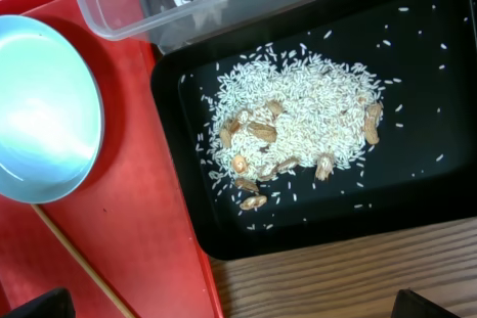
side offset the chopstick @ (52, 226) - left 8.1 inches
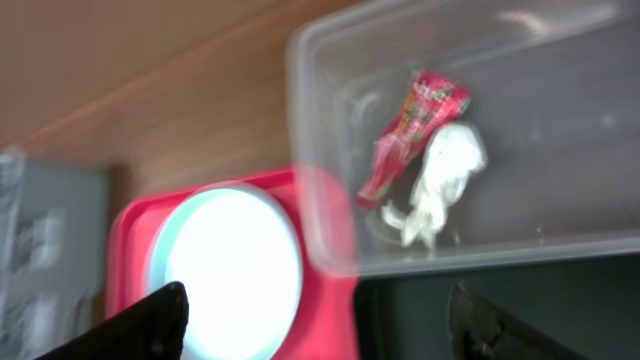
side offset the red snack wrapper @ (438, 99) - right 4.2 inches
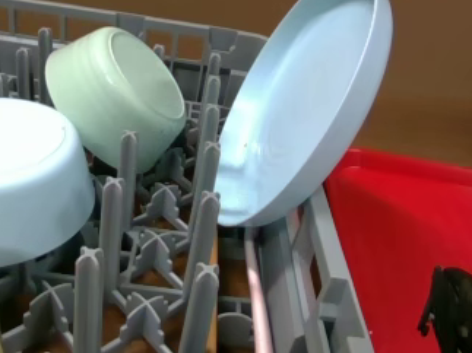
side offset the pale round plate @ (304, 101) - right 2.8 inches
